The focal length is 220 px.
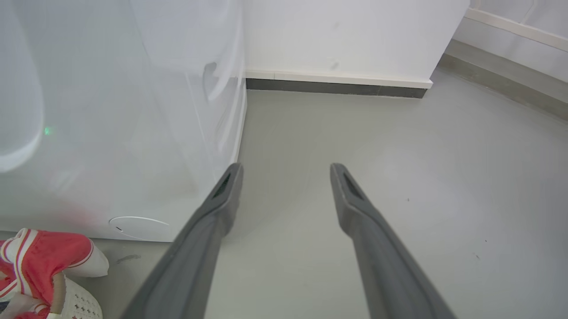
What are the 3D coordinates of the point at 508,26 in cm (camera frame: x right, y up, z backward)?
(107.6, 62.3, -97.2)

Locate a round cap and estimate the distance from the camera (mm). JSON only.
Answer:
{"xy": [132, 226], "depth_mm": 356}

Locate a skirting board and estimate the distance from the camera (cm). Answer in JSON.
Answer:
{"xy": [337, 81], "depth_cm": 80.3}

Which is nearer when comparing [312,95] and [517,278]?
[517,278]

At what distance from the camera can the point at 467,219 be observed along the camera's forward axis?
0.51 m

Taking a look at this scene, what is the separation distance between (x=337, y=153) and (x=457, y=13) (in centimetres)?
57.6

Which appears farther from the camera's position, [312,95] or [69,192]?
[312,95]

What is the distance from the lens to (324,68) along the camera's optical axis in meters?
0.78

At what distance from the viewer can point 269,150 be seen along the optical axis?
2.096 ft

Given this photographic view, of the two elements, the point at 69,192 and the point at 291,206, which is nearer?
the point at 69,192

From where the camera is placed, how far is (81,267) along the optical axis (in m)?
0.32

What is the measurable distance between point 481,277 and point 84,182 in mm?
703

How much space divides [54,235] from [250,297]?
320 millimetres

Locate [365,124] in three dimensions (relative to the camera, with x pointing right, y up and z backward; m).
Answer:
(0.281, 0.111, -0.742)

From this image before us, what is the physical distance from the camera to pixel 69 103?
0.563 ft

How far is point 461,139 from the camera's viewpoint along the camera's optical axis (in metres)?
0.71

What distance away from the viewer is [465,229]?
1.627 feet

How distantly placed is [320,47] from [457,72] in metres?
0.80

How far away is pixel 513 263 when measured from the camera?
1.462 feet
